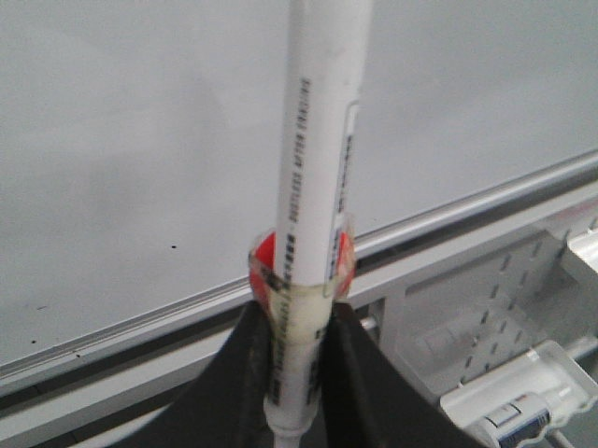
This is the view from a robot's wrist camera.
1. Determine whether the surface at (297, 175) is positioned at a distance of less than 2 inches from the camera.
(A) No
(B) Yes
(A) No
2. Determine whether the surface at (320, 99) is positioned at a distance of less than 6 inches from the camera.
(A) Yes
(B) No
(A) Yes
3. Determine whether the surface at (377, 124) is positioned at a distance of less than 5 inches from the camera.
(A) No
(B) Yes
(A) No
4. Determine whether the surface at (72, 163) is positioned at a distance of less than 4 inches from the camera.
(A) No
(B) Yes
(A) No
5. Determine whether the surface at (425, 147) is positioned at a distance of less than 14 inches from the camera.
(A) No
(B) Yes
(B) Yes
